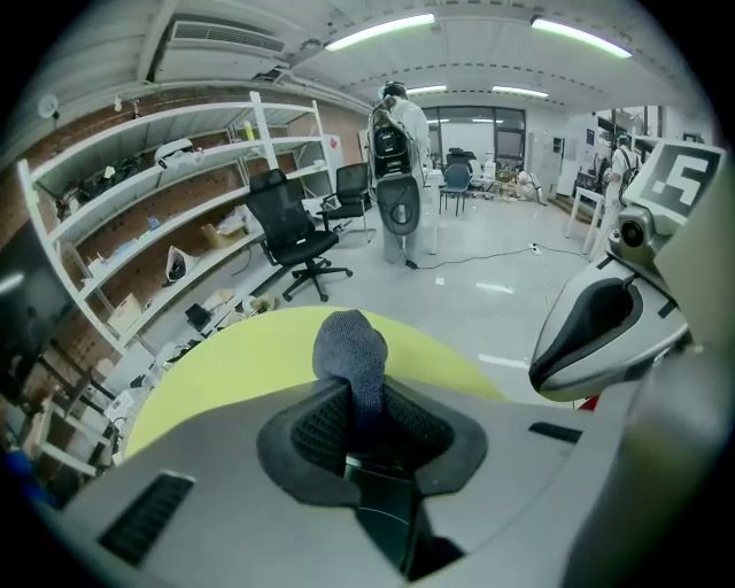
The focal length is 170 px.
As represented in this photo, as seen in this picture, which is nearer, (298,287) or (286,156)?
(298,287)

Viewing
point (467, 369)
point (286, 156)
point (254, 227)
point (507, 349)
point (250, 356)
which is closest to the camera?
point (467, 369)

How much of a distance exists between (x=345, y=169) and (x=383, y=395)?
2822 mm

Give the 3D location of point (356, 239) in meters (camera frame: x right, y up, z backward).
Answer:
(-0.113, 0.758, -2.483)

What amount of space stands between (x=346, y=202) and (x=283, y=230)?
1213mm

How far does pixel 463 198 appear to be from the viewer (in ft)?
9.868

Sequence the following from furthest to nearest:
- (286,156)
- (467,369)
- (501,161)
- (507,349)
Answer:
(501,161) > (286,156) > (507,349) > (467,369)

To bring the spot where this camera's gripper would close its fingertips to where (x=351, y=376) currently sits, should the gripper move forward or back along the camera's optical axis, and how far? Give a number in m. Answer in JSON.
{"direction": "back", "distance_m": 0.023}

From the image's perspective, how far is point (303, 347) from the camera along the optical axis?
9.67 inches

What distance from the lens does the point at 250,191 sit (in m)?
1.292

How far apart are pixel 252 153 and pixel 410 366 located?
266.0cm

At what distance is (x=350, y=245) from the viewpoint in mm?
2362

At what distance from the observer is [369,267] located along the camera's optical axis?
1.841m

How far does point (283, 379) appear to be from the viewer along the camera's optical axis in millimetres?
208

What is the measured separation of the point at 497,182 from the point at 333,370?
608.3 centimetres

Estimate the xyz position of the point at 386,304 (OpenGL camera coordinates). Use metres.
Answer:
(0.176, -0.110, -1.375)

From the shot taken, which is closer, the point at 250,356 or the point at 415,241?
the point at 250,356

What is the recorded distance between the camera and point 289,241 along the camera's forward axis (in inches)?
61.63

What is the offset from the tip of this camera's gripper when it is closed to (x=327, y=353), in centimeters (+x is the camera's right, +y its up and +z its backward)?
(-2.9, 1.8, 1.5)

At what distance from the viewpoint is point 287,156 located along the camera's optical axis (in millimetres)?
2290

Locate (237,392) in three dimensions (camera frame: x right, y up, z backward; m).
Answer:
(-0.183, -0.146, -0.197)

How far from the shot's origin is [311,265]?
5.129ft

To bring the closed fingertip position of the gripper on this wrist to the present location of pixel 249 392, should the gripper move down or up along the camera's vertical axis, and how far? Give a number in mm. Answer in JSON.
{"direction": "down", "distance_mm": 88}

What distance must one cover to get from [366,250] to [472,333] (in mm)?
1532

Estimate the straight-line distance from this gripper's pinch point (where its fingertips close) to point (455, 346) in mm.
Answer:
1087

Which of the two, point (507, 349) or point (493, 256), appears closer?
point (507, 349)

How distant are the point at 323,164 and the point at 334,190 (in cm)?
44.7
